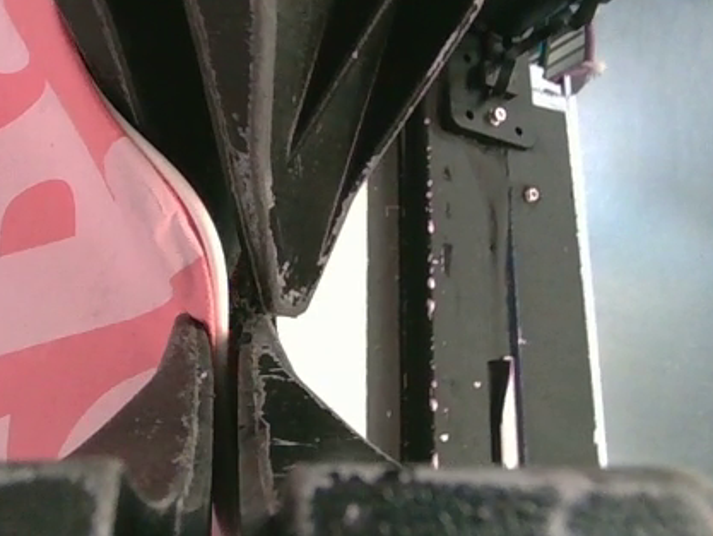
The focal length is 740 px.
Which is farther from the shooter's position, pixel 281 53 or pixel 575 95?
pixel 575 95

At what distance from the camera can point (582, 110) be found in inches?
21.21

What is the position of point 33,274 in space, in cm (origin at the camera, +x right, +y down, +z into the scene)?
(-7.9, 0.2, 17.0)

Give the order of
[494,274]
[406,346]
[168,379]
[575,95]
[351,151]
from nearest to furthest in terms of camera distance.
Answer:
[168,379], [351,151], [406,346], [494,274], [575,95]

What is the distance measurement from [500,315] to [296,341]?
137mm

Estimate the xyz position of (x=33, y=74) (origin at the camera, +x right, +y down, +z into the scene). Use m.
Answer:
(-0.089, -0.053, 0.190)

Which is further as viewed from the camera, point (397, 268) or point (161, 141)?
point (397, 268)

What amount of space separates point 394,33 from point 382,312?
27.3 cm

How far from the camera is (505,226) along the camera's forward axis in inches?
18.34

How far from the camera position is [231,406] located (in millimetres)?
102

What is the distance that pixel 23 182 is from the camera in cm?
18.2

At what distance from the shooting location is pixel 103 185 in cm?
16.5

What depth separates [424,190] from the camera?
44.1cm

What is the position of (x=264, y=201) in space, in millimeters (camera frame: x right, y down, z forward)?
(-17, -12, 131)

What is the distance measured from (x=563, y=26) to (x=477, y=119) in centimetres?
7.1

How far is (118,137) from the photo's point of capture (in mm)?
157

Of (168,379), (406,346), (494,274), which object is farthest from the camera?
(494,274)

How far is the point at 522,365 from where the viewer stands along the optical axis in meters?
0.45

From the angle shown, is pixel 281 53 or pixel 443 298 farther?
pixel 443 298

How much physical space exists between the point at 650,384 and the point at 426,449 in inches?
7.20

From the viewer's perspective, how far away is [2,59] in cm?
19.9

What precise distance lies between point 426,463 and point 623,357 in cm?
17.0

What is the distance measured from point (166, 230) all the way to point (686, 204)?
0.51m
